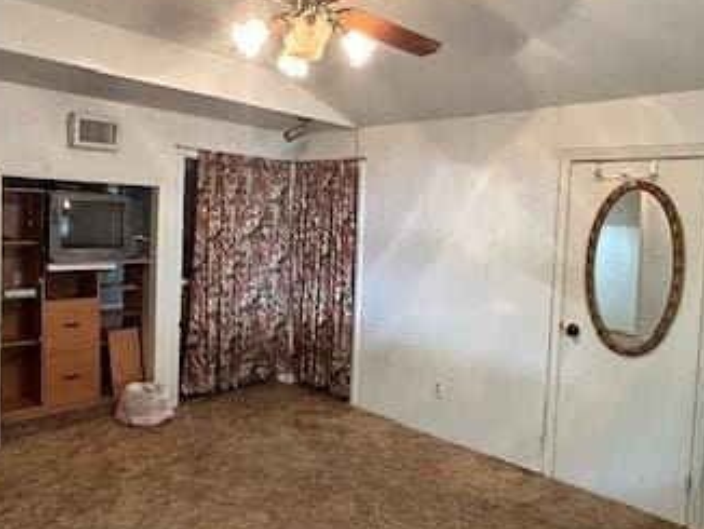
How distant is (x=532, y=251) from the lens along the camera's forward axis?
3.70m

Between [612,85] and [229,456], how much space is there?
313 cm

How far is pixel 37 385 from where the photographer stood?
171 inches

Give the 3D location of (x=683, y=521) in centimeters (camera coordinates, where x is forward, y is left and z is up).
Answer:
(311, -171, -132)

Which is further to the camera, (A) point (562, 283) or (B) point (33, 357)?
(B) point (33, 357)

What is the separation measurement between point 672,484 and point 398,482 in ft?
4.79

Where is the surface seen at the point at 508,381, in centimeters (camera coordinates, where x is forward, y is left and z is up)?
(385, -101, -75)

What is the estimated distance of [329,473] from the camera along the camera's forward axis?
3.57 meters

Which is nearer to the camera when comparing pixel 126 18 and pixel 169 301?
pixel 126 18

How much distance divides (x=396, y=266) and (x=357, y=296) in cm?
47

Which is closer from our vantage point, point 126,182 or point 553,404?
point 553,404

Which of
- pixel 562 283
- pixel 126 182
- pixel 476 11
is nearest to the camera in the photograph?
pixel 476 11

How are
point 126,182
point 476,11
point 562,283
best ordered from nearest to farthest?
point 476,11
point 562,283
point 126,182

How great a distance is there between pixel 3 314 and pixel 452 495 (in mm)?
3387

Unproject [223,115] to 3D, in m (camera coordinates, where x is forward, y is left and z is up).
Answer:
(4.53, 0.99, 1.15)

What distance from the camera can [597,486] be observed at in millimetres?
3452

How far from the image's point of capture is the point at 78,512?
300 cm

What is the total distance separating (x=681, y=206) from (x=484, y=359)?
155 centimetres

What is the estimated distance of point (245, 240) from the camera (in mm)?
4958

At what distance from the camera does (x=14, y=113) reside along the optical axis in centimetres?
368

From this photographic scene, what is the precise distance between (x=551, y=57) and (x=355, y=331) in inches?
103

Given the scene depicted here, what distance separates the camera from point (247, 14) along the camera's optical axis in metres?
3.09

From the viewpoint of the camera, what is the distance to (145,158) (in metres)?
4.34
